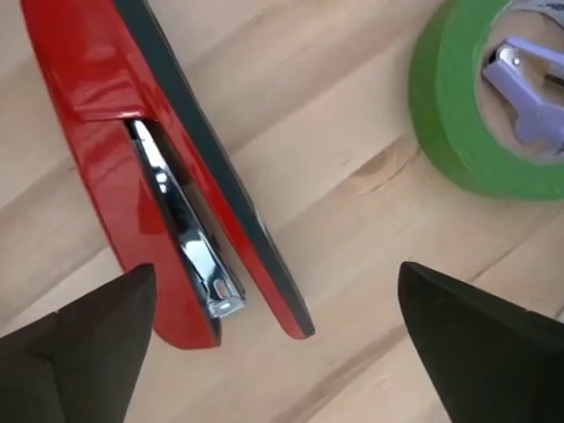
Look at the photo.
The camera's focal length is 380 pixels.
- which one is more distant the lilac staple remover near 532,109 or the surface at 150,114
- the lilac staple remover near 532,109
- which one is more distant the surface at 478,361 or the surface at 383,221
- the surface at 383,221
- which one is more distant the surface at 552,213 or the surface at 367,73
- the surface at 552,213
- Measure the lilac staple remover near 532,109 to the surface at 478,361, straight line. Round it.
- roughly 17 centimeters
- What's the distance to the surface at 363,188 from the camera position? Round it.
- roughly 20 centimeters
